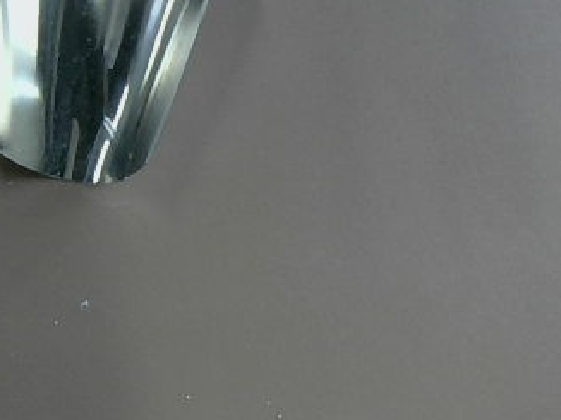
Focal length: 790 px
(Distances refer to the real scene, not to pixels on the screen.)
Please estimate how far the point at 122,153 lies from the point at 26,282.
Measured in 3D, the distance from the point at 122,153 to the point at 26,282 is 6.3 cm.
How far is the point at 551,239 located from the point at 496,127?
A string stretched from the point at 551,239 to the point at 496,127 would measure 5.0 cm.
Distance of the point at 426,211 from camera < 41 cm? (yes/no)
Yes
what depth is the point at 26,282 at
From the viewpoint of this photo, the point at 26,282 is 31.3 cm away.
